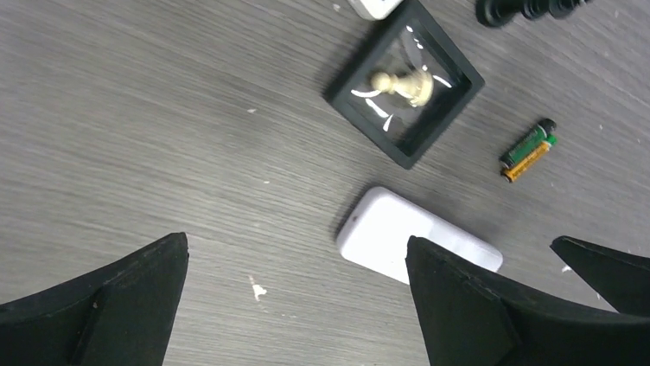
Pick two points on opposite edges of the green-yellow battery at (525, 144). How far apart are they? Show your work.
Actual size ~ 4.3 cm
Endpoints: (503, 164), (552, 121)
Size in pixels = sqrt((552 - 503)**2 + (164 - 121)**2) = 65 px
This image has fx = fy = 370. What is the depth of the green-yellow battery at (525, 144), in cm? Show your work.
Distance from the camera = focal length * actual size / size in pixels = 370 * 4.3 / 65 = 24.5 cm
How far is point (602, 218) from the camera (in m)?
0.320
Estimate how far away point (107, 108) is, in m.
0.197
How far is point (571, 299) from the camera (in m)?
0.356
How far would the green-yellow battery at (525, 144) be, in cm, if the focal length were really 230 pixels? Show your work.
Distance from the camera = focal length * actual size / size in pixels = 230 * 4.3 / 65 = 15.2 cm
